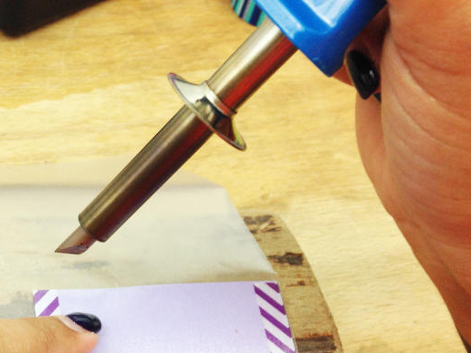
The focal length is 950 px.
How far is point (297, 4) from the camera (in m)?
0.213
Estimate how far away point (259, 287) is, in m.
0.288
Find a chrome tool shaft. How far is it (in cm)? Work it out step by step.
Location: (183, 133)
Edge pixels: (67, 252), (282, 35)
Span in pixels = sqrt((282 - 67)**2 + (252 - 35)**2) = 305 px
True span ~ 7.5 cm
Depth = focal length * true span / span in pixels = 950 * 7.5 / 305 = 23.4 cm
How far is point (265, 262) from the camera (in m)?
0.294
